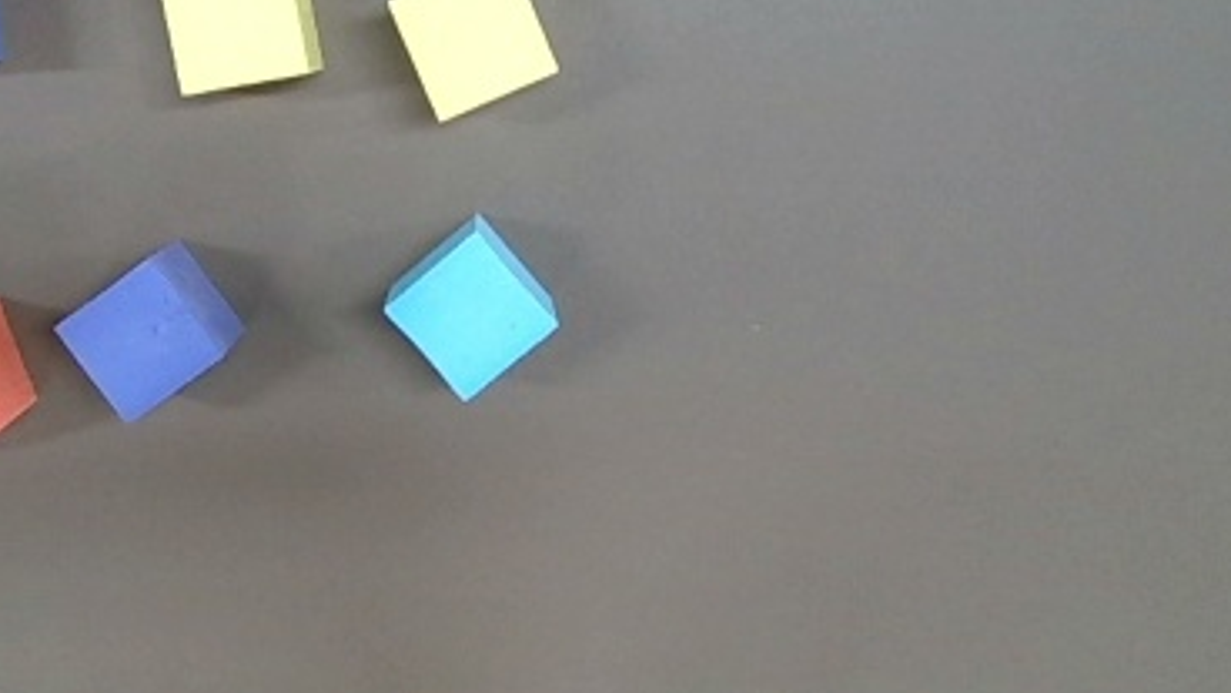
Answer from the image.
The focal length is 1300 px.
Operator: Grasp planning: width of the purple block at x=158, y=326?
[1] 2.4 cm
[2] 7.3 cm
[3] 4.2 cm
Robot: 2
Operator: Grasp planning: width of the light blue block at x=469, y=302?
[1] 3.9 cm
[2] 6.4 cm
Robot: 2
